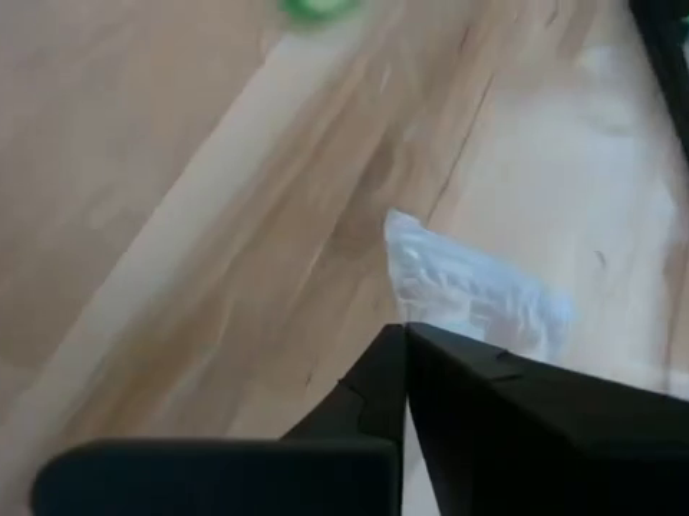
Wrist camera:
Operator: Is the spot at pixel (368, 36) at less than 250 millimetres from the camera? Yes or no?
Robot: Yes.
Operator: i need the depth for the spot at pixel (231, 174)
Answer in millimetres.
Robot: About 117 millimetres from the camera.
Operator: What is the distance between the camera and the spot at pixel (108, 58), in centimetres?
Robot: The spot at pixel (108, 58) sits about 10 centimetres away.
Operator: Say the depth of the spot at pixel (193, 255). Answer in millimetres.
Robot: That's 110 millimetres.
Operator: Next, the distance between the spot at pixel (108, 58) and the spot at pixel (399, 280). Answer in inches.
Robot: Around 4 inches.
